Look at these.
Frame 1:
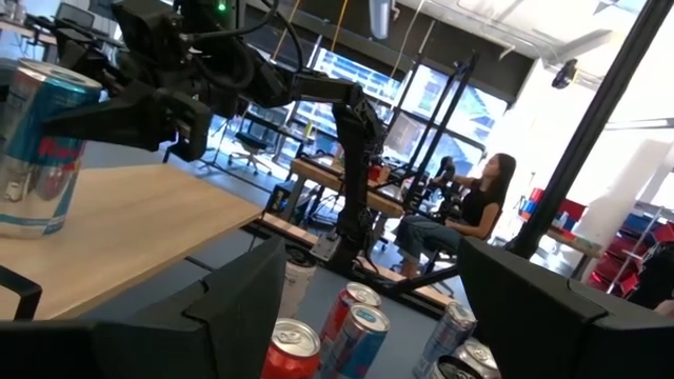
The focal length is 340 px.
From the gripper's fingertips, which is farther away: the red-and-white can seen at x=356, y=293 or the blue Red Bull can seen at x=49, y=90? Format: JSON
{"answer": "red-and-white can"}
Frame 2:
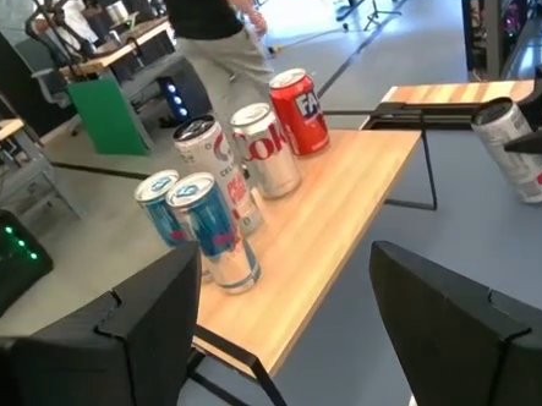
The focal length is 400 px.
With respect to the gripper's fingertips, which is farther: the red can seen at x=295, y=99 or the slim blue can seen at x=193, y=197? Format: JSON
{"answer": "red can"}
